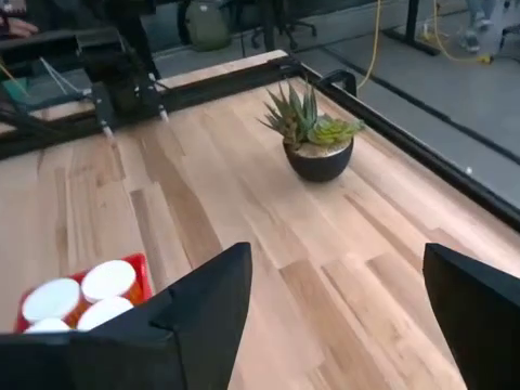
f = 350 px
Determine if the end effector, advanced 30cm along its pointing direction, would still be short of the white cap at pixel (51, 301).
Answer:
no
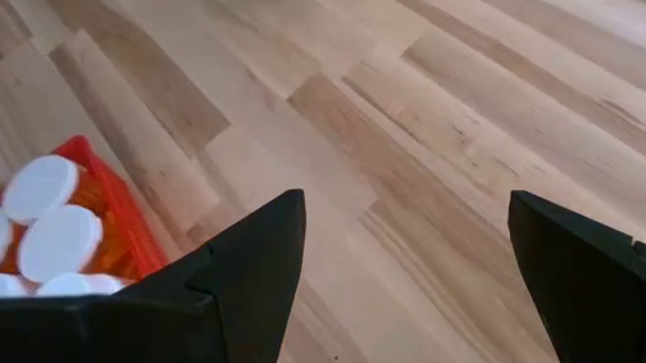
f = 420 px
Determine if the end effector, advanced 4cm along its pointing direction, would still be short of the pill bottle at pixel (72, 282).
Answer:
yes
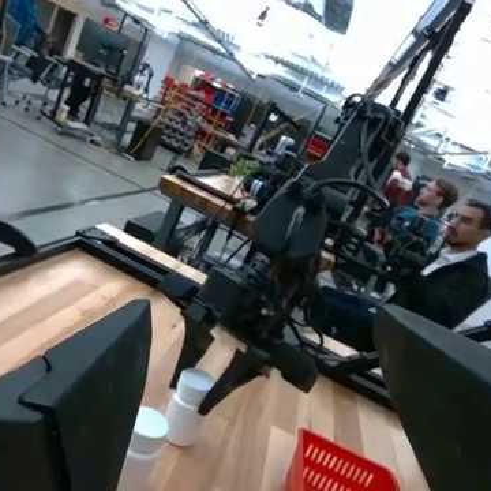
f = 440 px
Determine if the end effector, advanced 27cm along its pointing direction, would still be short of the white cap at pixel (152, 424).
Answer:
no
